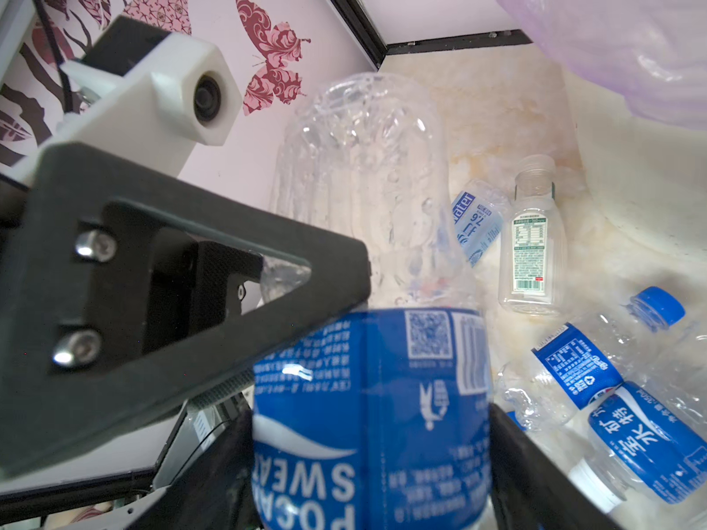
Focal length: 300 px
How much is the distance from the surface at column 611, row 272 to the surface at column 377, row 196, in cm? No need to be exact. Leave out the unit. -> 32
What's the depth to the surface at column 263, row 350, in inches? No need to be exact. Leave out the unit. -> 3
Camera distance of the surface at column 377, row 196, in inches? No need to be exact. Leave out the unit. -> 3
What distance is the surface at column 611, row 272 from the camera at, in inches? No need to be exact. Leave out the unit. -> 11
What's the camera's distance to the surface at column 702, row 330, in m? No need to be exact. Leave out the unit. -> 0.24
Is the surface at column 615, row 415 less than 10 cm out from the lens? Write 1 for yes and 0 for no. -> 0
